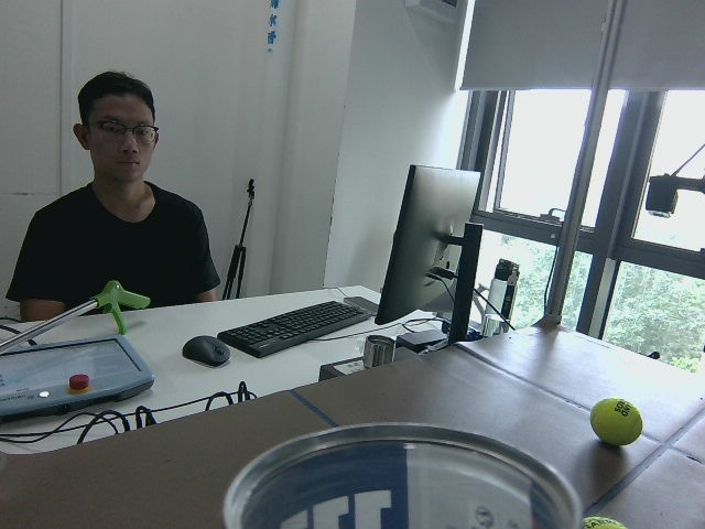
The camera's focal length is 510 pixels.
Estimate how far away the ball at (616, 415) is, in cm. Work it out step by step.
Physical span: about 6.3 cm
Edge pixels: (616, 398), (616, 444)
Span in the image = 444 - 398 = 46 px
Distance = focal length * physical span / span in the image = 510 * 6.3 / 46 = 69.8 cm
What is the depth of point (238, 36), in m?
2.557
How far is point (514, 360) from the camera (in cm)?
100.2
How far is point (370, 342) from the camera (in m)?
0.965
